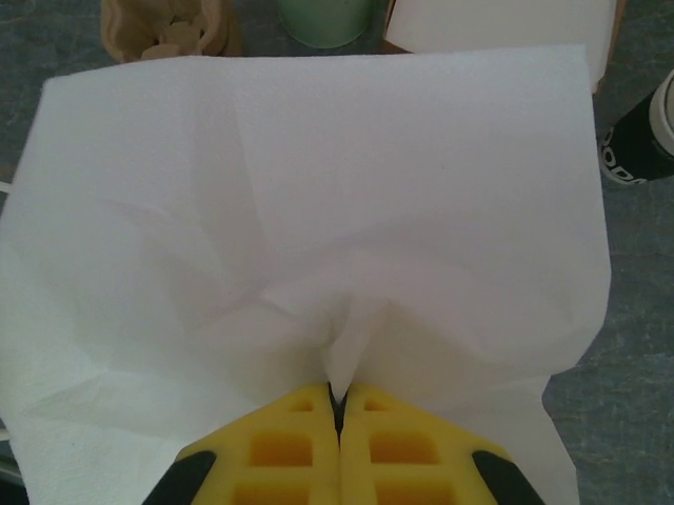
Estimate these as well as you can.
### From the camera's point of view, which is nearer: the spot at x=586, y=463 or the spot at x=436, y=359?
Measured from the camera, the closer of the spot at x=586, y=463 and the spot at x=436, y=359 is the spot at x=436, y=359.

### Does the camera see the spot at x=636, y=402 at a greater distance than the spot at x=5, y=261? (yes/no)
Yes

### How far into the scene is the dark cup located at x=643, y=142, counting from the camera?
In this image, the depth of the dark cup located at x=643, y=142 is roughly 34.3 cm.

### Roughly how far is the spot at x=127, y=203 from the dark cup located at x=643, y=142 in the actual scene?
The actual distance between the spot at x=127, y=203 and the dark cup located at x=643, y=142 is close to 39.6 cm.

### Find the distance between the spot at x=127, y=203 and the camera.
The distance from the camera to the spot at x=127, y=203 is 11.6 cm.

